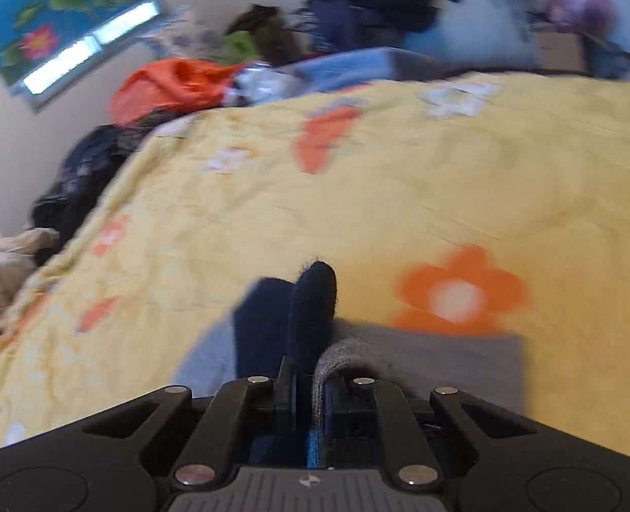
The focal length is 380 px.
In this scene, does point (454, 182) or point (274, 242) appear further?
point (274, 242)

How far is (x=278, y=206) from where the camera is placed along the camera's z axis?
42.9cm

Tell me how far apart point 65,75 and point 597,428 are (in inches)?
95.48

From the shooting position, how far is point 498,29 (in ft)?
3.862

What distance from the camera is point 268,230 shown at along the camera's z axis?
40.8 cm

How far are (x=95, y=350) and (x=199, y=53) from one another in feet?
6.589

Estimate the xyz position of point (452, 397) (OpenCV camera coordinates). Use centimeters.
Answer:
(3.3, 3.4, 8.3)

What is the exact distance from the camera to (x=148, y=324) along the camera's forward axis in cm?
38.1

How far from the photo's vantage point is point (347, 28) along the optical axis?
126.6 cm

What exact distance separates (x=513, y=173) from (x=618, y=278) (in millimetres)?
142

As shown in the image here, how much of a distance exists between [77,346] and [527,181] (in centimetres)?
54.1

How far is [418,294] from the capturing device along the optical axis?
273 mm

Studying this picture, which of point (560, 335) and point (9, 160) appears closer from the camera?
point (560, 335)

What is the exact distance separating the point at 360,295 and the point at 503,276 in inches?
4.40

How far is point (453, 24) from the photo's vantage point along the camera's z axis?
123.8cm

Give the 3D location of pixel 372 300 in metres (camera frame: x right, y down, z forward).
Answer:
(0.044, 0.034, 0.287)

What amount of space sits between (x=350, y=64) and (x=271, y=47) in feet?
5.667

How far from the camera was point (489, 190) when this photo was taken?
0.309m

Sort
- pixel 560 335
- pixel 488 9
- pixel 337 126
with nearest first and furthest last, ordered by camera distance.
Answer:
pixel 560 335 < pixel 337 126 < pixel 488 9

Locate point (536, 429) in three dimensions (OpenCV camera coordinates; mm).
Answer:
(47, 35, 63)

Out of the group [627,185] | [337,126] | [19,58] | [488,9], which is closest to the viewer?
[627,185]

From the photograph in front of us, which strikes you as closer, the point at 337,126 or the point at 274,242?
the point at 274,242

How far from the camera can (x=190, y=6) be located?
2.077 metres
